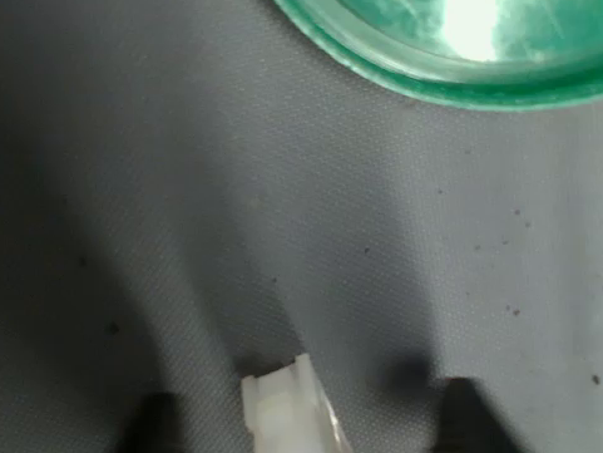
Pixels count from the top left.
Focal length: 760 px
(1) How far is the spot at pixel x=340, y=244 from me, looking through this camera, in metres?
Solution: 0.120 m
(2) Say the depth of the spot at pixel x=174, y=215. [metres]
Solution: 0.114 m
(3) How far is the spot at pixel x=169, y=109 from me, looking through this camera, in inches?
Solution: 4.3 in
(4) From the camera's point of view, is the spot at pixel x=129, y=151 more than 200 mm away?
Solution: no
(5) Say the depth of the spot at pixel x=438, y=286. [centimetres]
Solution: 12.6 cm
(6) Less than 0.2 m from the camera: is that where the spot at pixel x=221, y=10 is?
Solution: yes
